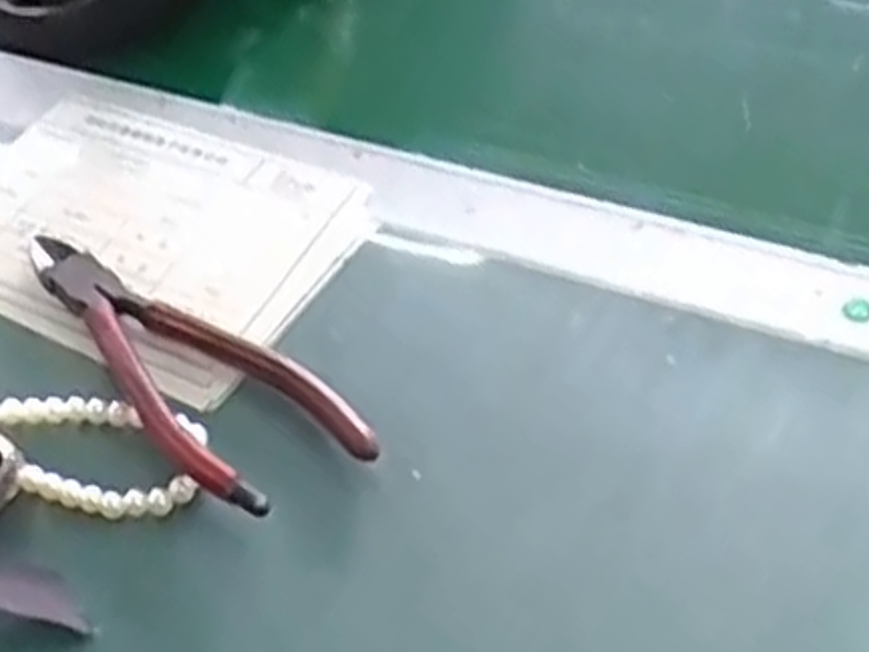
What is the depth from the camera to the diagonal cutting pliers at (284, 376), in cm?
42.2
